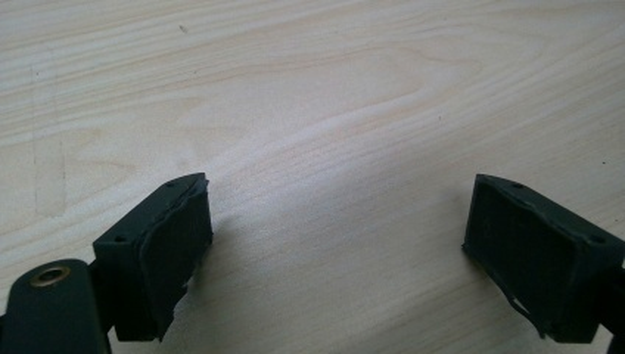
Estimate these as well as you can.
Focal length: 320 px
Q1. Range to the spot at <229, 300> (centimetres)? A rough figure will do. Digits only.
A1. 10

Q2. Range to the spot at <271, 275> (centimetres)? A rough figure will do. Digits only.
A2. 10

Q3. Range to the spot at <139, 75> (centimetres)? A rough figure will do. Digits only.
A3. 14

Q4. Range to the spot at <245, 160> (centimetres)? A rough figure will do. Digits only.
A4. 12

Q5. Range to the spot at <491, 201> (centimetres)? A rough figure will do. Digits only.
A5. 8

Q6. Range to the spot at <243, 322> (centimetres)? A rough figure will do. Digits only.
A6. 10

